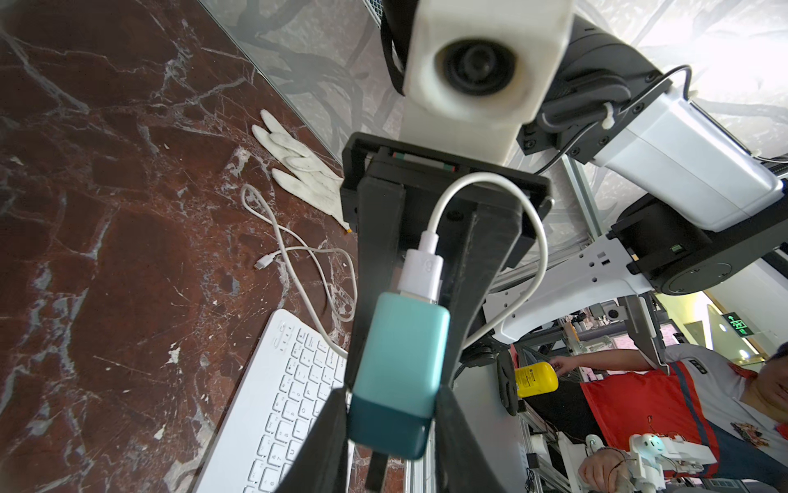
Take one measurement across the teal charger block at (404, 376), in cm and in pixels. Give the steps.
True span ≈ 2.6 cm
Edges: (359, 365), (438, 385)
Span in the image = √((438 - 359)² + (385 - 365)²) = 81 px
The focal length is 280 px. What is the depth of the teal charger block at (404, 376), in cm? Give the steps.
Depth = focal length × true span / span in the image = 280 × 2.6 / 81 = 9.0 cm
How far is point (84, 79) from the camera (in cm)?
24.7
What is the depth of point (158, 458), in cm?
19.1
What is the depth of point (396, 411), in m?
0.084
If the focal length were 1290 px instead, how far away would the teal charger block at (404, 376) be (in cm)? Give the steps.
Depth = focal length × true span / span in the image = 1290 × 2.6 / 81 = 41.4 cm
